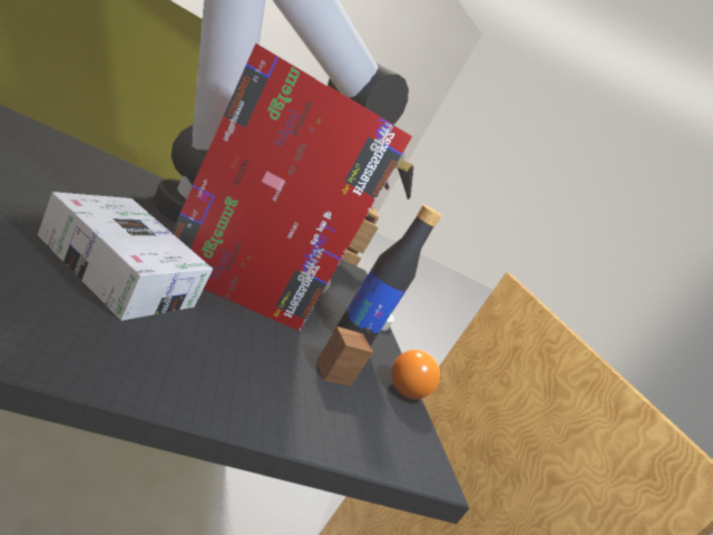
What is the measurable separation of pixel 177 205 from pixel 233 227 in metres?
0.20

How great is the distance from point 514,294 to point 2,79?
120.1 cm

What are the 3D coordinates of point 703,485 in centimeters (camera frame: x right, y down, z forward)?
(45.1, 28.3, 59.8)

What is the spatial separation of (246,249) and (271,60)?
226mm

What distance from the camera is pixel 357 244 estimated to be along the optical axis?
6.630ft

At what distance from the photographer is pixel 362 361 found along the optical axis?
0.57 meters

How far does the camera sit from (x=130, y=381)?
0.41 m

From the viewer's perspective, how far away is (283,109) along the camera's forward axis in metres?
0.53

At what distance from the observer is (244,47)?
25.52 inches

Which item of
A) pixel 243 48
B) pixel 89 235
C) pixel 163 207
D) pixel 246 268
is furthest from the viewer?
pixel 163 207

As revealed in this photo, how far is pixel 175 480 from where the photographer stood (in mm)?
1346

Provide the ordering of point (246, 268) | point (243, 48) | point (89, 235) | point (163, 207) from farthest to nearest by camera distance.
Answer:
point (163, 207), point (243, 48), point (246, 268), point (89, 235)

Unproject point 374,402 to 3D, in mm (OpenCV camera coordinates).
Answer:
(23, 172, 583)

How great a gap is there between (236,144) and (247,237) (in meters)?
0.12

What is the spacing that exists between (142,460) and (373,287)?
1099 mm

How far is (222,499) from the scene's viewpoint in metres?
1.37

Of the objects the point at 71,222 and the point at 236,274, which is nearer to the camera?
the point at 71,222

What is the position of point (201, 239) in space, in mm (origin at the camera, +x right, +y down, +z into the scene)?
(-196, -36, 581)

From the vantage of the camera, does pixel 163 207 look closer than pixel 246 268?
No

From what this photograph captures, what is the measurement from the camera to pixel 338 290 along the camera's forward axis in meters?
0.85

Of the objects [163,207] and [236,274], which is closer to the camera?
[236,274]

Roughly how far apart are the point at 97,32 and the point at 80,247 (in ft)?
2.31

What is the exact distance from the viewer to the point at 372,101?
823mm
